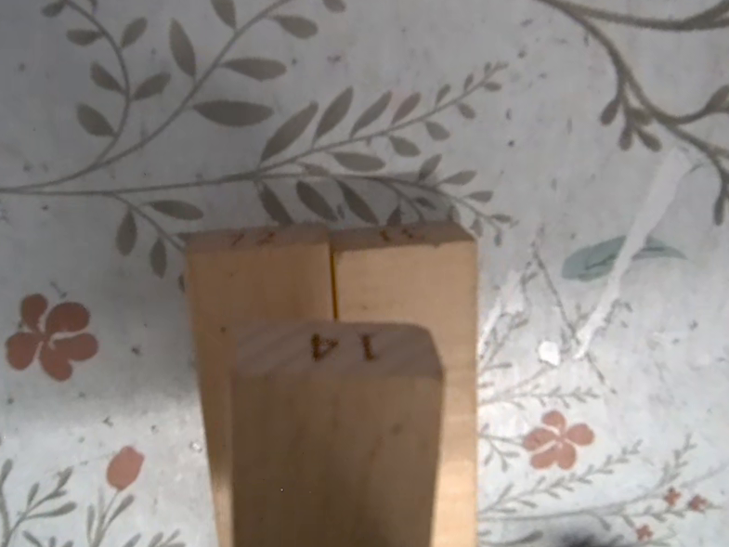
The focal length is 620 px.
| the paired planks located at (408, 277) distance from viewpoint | 10.7 cm |
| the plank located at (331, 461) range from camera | 7.3 cm |
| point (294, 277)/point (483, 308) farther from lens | point (483, 308) |
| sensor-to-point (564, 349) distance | 13.1 cm |
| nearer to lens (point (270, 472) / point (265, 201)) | point (270, 472) |
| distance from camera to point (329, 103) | 11.1 cm |
